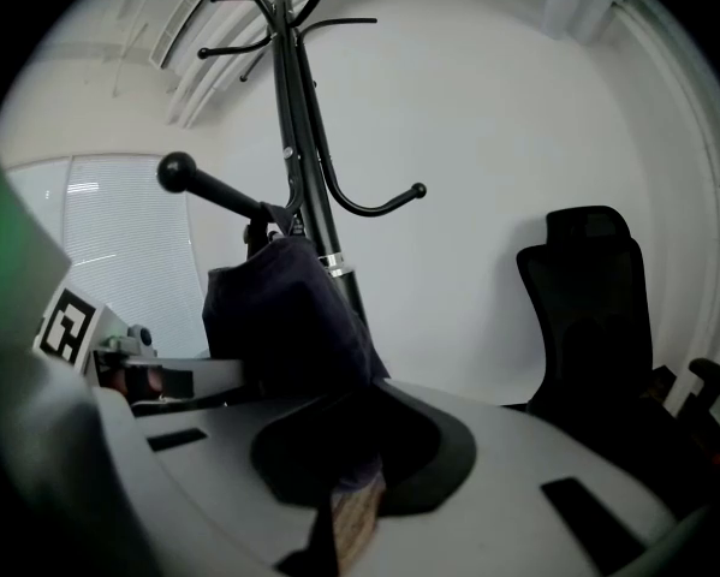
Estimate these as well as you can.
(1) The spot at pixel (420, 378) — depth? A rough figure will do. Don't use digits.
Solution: Ninety centimetres
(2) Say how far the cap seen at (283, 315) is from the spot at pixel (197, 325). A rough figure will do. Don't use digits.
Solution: One hundred seventy-nine centimetres
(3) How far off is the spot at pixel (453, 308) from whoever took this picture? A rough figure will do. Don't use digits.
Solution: Seventy-three centimetres
